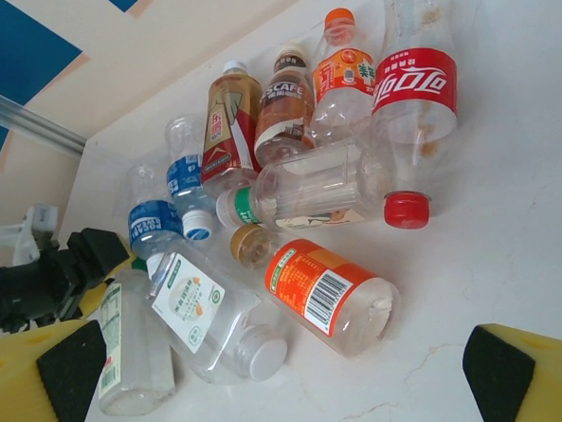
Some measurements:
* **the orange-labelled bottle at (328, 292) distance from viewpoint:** 24 centimetres.
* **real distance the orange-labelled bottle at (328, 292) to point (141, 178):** 32 centimetres.
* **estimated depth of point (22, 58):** 62 centimetres.
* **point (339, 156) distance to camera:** 28 centimetres.
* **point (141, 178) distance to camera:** 47 centimetres.
